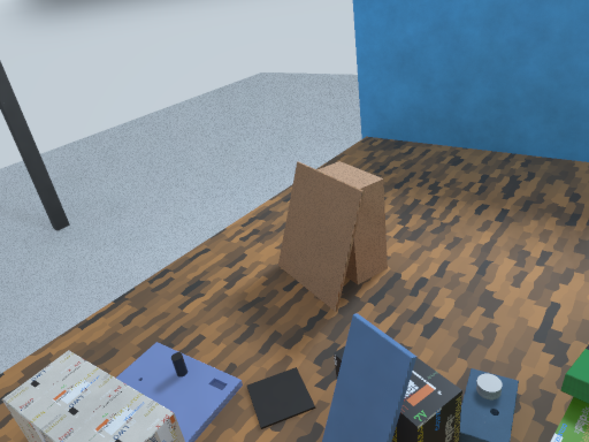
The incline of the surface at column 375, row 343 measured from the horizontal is 68°.
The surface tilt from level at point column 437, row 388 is 0°.
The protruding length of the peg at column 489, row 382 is 0.9 cm.
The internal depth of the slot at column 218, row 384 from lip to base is 0.5 cm.
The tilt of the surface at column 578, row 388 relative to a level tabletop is 70°.
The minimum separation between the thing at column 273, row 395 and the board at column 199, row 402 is 0.5 cm.
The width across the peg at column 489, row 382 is 2.0 cm.
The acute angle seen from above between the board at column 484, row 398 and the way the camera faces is 32°.
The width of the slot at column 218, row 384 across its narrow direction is 0.8 cm.
